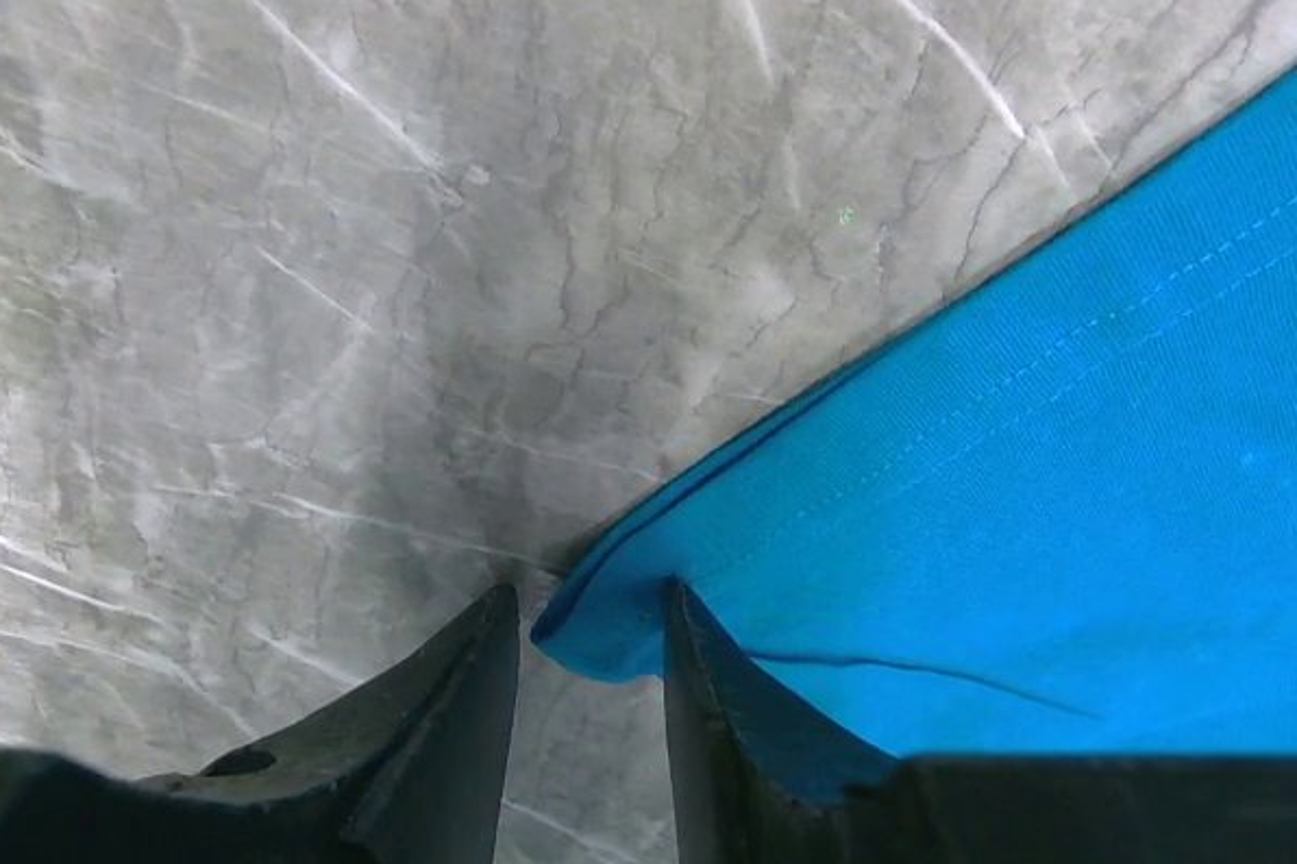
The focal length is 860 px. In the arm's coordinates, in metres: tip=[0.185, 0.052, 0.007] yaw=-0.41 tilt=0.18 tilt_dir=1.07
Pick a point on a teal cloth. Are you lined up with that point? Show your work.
Teal cloth: at (1015, 538)
Going straight down, the gripper lands at: (586, 602)
Offset right in the picture ≈ 0.071 m
Offset up in the picture ≈ 0.015 m
Picture right, in the arm's axes = (cos(yaw), sin(yaw)) = (cos(-0.41), sin(-0.41)) = (0.917, -0.399)
Picture up, in the arm's axes = (-sin(yaw), cos(yaw)) = (0.399, 0.917)
Move = offset right · picture right + offset up · picture up = 0.071 · (0.917, -0.399) + 0.015 · (0.399, 0.917) = (0.071, -0.015) m
Target = tip + move = (0.185, 0.052) + (0.071, -0.015) = (0.256, 0.037) m
Distance to move = √(0.071² + (-0.015)²) = 0.073 m
Lined up (within 0.02 m)? 0.073 ≥ 0.02, so no
